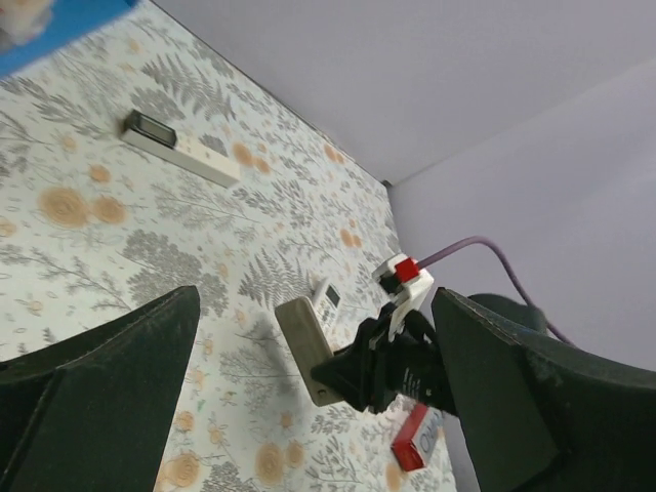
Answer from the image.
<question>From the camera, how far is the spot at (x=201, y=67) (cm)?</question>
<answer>about 59.5 cm</answer>
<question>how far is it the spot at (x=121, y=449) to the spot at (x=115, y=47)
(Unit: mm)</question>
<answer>about 512 mm</answer>
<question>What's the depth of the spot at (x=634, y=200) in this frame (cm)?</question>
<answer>about 74.3 cm</answer>
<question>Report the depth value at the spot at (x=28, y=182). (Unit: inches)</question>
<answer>about 13.2 in</answer>
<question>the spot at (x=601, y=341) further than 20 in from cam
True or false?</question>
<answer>true</answer>
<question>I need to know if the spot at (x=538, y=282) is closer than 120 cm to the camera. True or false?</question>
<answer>true</answer>
